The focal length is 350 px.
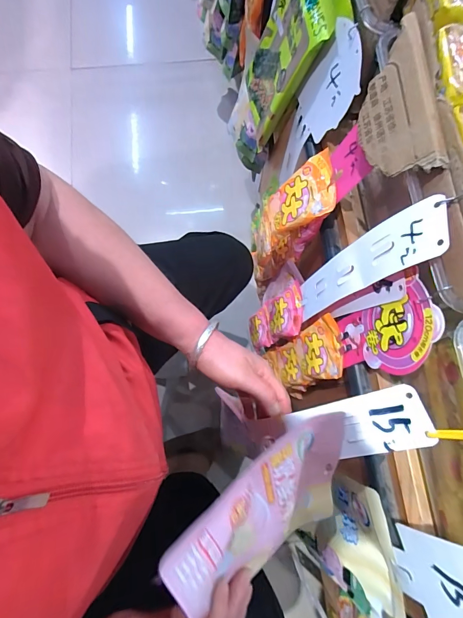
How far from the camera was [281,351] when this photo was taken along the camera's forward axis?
0.62 m

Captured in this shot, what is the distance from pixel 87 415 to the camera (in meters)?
0.21

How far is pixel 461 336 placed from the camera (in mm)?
283

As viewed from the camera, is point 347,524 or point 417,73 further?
point 347,524

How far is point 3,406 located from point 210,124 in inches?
49.43

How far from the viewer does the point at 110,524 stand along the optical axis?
0.20m

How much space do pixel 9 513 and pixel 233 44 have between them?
100.1 centimetres

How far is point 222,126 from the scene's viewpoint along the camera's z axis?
119.9cm

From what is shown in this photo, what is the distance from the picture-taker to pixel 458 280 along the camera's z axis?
28.9 cm

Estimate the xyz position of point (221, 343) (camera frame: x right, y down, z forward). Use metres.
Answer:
(-0.011, 0.038, 0.388)

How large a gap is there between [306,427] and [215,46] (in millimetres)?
1055

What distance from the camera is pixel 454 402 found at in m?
0.30

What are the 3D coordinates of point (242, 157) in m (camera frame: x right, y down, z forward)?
(0.027, -0.375, 0.862)

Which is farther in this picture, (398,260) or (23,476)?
(398,260)

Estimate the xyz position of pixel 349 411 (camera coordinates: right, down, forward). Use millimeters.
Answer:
(114, 98, 336)

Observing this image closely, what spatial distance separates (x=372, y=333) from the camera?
37.9 centimetres

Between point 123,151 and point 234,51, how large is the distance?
19.14 inches

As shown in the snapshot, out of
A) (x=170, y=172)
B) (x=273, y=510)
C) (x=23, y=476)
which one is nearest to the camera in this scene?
(x=23, y=476)

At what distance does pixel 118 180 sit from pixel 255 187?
0.45 meters

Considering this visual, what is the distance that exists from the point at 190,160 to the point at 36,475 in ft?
3.77

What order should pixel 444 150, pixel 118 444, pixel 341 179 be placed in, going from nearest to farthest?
pixel 118 444 < pixel 444 150 < pixel 341 179

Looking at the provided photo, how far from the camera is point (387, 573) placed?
0.38 m

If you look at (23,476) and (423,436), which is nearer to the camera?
(23,476)
